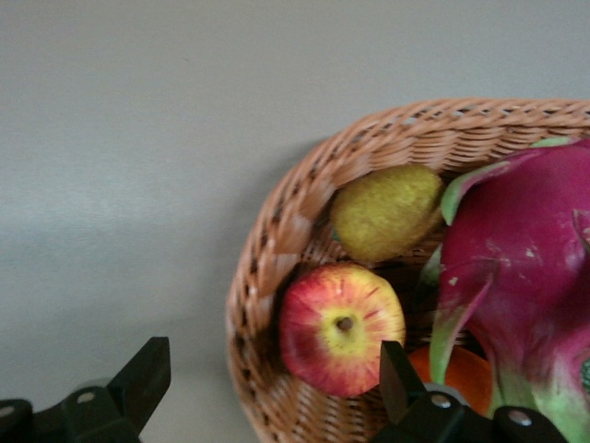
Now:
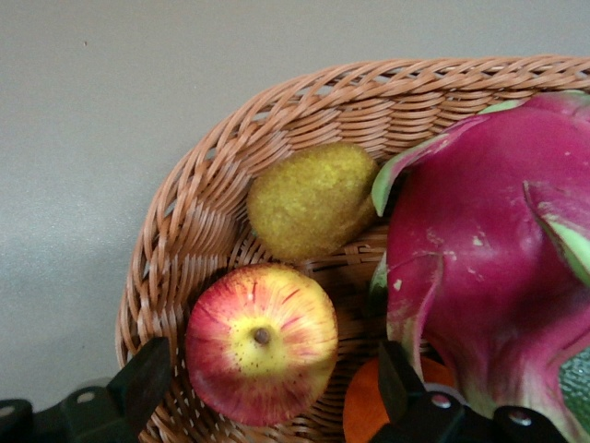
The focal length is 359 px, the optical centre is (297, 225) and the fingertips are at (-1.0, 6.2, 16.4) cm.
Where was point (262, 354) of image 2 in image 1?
[345, 338]
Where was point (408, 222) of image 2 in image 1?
[469, 232]
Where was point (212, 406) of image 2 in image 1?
[303, 378]
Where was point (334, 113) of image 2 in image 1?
[412, 141]
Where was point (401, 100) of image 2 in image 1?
[470, 131]
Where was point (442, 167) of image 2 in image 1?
[502, 189]
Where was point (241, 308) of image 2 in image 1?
[331, 300]
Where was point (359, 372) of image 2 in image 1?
[411, 355]
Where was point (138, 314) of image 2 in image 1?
[247, 299]
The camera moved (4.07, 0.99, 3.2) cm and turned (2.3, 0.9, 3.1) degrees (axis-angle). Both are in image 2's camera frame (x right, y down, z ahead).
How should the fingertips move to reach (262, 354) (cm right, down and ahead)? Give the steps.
In image 1: (345, 338)
Lens distortion: small
Without the rotation = (345, 338) rotated by (-2.3, -0.9, -3.1) degrees = (346, 351)
Parallax in x = 346 - 262 = 84 px
Pixels from centre = 346 - 297 = 49 px
Depth = (focal length * move right - pixels from centre * move ahead) / parallax = (359 * 4.07 - 49 * 3.2) / 84 = (1461.13 - 156.8) / 84 = 1304.33 / 84 = 15.5 cm
Right of the camera = (x - centre x) * depth / focal length = (262 - 297) * 15.5 / 359 = -1.5 cm
Down from the camera = (y - centre y) * depth / focal length = (354 - 225) * 15.5 / 359 = 5.6 cm
Offset = (right, down, depth) - fingertips = (-1.5, 5.6, 15.5) - (-1.0, 6.2, 16.4) = (-0.5, -0.6, -0.9) cm
Between the fingers? yes
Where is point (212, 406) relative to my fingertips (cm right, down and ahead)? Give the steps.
In image 1: (303, 378)
Lens distortion: small
Without the rotation = (303, 378) rotated by (-2.3, -0.9, -3.1) degrees = (306, 395)
Parallax in x = 306 - 212 = 94 px
Pixels from centre = 306 - 297 = 9 px
Depth = (focal length * move right - pixels from centre * move ahead) / parallax = (359 * 4.07 - 9 * 3.2) / 94 = (1461.13 - 28.8) / 94 = 1432.33 / 94 = 15.2 cm
Right of the camera = (x - centre x) * depth / focal length = (212 - 297) * 15.2 / 359 = -3.6 cm
Down from the camera = (y - centre y) * depth / focal length = (406 - 225) * 15.2 / 359 = 7.7 cm
Offset = (right, down, depth) - fingertips = (-3.6, 7.7, 15.2) - (-1.0, 6.2, 16.4) = (-2.6, 1.5, -1.2) cm
Between the fingers? maybe
